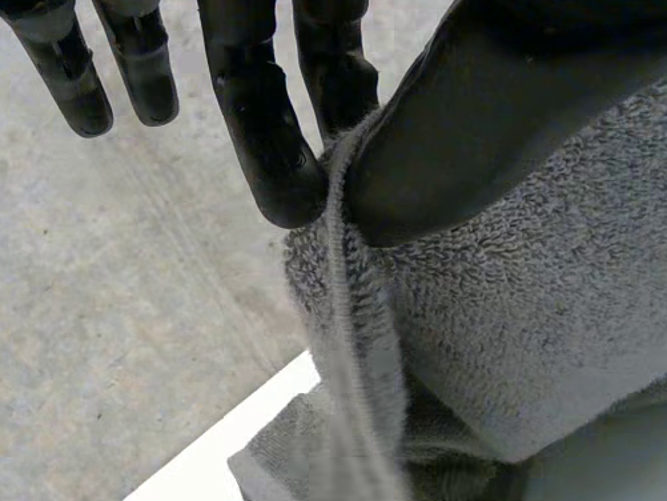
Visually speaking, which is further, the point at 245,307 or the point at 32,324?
the point at 245,307

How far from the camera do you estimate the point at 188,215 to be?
26.85 inches

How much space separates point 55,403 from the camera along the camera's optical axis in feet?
1.92

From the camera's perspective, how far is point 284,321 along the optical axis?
734mm

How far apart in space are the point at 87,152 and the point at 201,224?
164 mm

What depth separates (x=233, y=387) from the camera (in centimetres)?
68.9

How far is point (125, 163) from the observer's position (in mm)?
650

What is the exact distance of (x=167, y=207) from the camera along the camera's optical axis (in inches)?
26.36

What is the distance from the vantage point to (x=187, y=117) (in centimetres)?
69.4

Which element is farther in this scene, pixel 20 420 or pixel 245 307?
pixel 245 307

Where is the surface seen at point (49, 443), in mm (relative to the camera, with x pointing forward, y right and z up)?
(578, -328, -222)

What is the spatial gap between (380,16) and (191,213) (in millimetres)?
462

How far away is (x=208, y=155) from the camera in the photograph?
2.307 ft

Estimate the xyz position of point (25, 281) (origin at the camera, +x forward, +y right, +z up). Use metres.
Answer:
(0.583, -0.355, -0.036)

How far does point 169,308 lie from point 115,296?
68 mm

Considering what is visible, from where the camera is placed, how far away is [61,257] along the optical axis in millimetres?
603

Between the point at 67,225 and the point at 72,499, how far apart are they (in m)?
0.32

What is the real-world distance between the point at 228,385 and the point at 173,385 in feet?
0.24

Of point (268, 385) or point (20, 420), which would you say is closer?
point (20, 420)

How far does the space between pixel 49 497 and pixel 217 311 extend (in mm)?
290

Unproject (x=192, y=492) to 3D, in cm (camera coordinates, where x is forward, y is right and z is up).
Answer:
(52.4, -14.6, -25.1)
